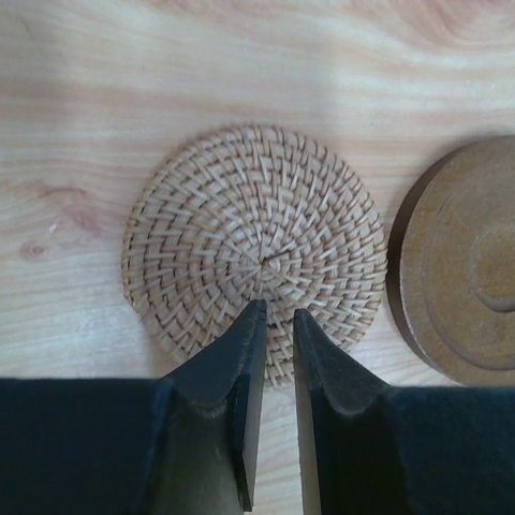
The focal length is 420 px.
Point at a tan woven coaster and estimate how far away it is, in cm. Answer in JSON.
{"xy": [254, 245], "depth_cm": 15.5}
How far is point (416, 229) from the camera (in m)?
0.164
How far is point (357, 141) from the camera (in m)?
0.166
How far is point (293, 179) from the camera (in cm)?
15.6
